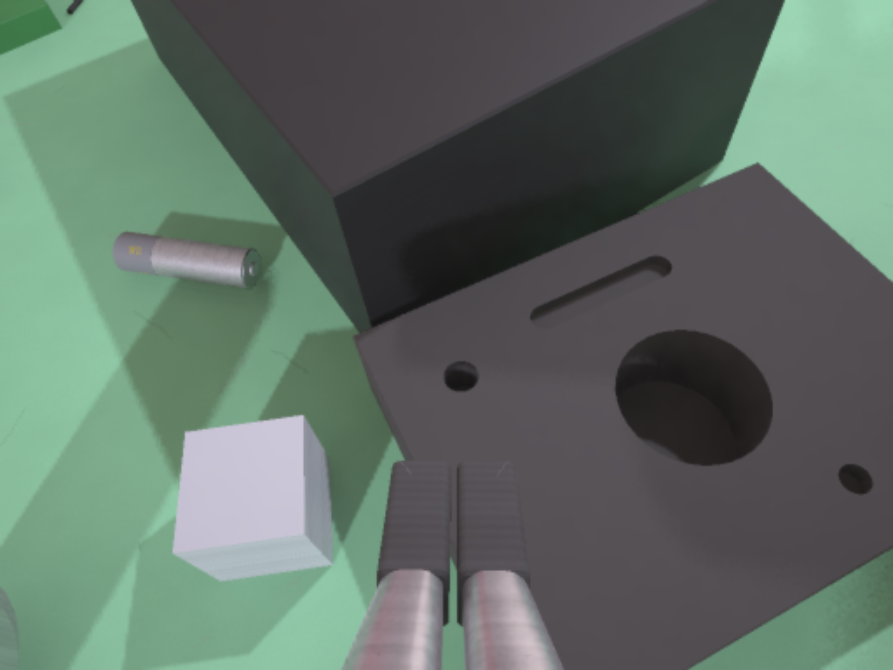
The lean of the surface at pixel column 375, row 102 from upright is 90°.
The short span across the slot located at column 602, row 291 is 0.3 inches.
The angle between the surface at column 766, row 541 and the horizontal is 0°.
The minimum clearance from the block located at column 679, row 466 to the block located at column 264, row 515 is 0.8 inches.
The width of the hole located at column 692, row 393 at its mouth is 1.5 inches.
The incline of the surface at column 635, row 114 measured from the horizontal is 90°.
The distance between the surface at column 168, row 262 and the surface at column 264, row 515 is 4.4 inches.
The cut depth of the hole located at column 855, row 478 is 0.2 inches.
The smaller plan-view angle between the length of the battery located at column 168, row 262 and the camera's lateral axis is 12°.
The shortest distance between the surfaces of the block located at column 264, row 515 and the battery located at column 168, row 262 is 2.6 inches.
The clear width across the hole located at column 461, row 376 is 0.4 inches.
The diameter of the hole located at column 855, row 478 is 0.3 inches.
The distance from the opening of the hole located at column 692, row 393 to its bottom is 1.1 inches.
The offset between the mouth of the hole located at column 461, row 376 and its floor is 0.6 inches.
